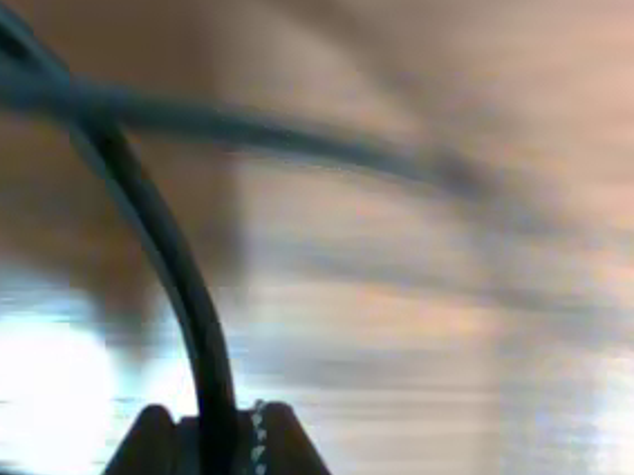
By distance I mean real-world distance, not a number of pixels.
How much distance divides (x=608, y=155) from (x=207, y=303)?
6.9cm

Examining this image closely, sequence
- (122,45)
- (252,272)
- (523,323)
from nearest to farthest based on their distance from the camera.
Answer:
(122,45) < (252,272) < (523,323)

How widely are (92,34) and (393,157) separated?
0.05 meters

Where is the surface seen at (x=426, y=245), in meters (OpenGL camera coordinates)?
(0.016, -0.001, -0.116)

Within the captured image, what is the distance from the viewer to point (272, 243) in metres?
0.11

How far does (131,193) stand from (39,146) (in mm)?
14

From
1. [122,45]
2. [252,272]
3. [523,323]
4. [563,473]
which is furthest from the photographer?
[563,473]

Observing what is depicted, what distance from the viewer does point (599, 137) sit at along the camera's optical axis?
0.391 ft

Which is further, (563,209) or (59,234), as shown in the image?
(563,209)

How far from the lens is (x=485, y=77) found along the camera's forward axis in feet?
0.35

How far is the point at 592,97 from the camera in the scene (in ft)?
0.38

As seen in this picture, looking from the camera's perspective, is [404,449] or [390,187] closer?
[390,187]

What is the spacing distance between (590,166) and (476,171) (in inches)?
0.81

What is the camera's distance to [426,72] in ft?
0.34

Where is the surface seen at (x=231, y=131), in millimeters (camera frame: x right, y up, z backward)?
(-12, 14, -96)

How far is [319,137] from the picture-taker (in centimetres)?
10.1

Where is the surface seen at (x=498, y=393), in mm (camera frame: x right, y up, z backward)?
(31, -27, -136)

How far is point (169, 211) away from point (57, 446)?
0.135 ft

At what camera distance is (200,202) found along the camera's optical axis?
9.9cm

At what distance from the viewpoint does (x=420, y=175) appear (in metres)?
0.11

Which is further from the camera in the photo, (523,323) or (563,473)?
(563,473)

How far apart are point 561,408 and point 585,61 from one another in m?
0.07

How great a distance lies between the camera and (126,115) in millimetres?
90
